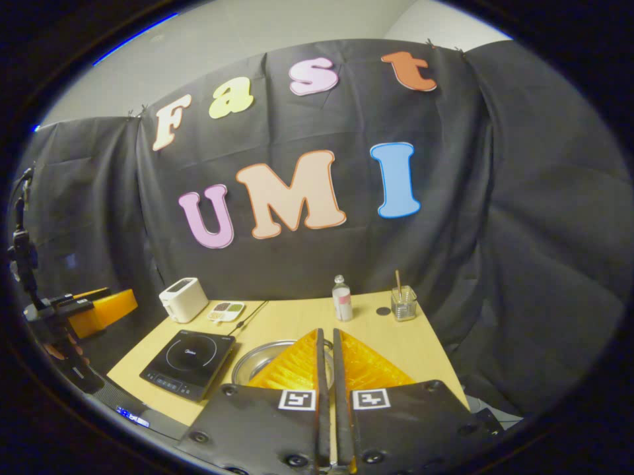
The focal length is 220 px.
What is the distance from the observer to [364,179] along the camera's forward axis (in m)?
0.756

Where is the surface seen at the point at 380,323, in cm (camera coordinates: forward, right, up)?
(65.7, 22.0, -34.0)

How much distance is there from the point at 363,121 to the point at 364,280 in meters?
0.746

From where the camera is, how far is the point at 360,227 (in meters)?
0.812

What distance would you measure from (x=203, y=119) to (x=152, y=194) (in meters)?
0.527

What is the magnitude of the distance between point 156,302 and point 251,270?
0.608 meters

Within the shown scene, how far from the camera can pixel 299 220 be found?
822 millimetres

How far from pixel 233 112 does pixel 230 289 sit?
95.2 cm

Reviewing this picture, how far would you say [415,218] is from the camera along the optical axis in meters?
0.774

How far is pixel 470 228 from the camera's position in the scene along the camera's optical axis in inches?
29.16

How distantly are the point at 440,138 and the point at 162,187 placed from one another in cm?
133.0

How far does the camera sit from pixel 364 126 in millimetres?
696

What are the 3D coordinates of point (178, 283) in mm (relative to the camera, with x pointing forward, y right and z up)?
(878, -699, -255)

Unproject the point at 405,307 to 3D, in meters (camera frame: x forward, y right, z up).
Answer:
(0.632, 0.297, -0.265)

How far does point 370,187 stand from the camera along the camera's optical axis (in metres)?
0.762

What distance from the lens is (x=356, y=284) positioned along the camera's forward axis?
88.2cm

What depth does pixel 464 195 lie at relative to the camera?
2.362 ft

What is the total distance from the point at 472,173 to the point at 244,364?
1.154 m
